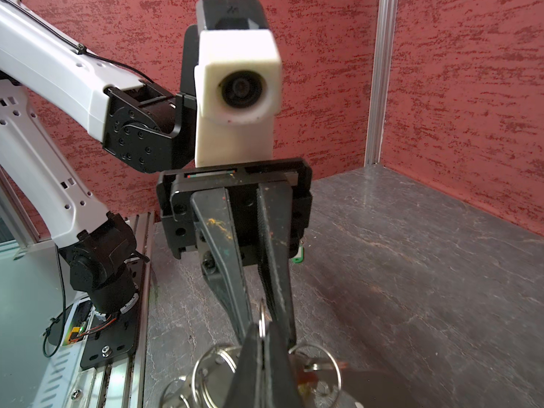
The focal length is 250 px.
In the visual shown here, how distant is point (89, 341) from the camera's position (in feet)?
1.171

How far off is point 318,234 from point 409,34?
55.6 cm

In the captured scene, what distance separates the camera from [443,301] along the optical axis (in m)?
0.391

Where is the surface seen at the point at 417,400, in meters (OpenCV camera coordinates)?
(0.158, 0.201, 0.288)

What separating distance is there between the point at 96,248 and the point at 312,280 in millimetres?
335

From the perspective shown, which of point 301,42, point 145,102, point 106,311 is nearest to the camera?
point 145,102

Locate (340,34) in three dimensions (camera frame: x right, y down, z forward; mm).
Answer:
(186, -436, 682)

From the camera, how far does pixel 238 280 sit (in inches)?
4.64

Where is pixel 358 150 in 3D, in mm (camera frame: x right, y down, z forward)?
(294, -172, 871)

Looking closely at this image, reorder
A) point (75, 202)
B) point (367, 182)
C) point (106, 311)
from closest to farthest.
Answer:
point (75, 202), point (106, 311), point (367, 182)

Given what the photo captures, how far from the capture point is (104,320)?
1.256ft

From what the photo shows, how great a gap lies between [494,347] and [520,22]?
1.698 ft

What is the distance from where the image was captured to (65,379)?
324 mm

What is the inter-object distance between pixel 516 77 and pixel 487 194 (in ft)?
0.751

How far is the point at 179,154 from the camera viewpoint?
0.223 m

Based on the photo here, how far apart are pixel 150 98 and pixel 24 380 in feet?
1.289

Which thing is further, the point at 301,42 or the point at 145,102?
the point at 301,42

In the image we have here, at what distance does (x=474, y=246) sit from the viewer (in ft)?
1.586

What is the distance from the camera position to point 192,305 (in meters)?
0.411

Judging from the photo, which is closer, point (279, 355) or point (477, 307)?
point (279, 355)

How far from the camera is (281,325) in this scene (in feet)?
0.363

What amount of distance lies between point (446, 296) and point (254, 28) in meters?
0.448
